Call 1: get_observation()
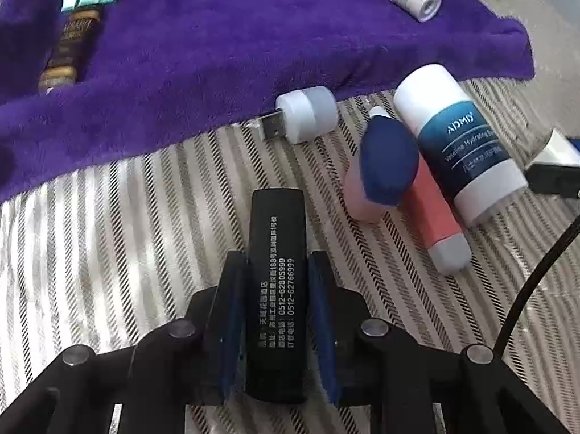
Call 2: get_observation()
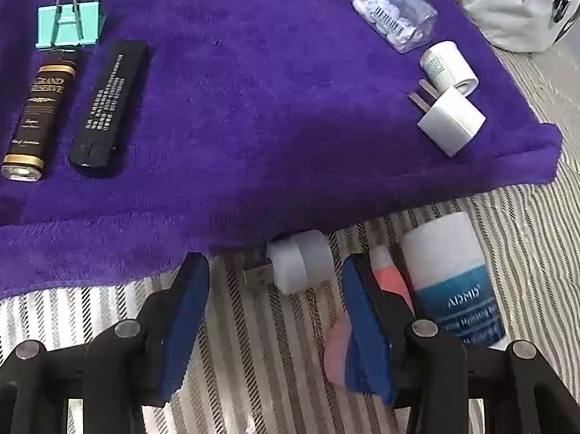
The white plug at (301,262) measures 0.9 inches across.
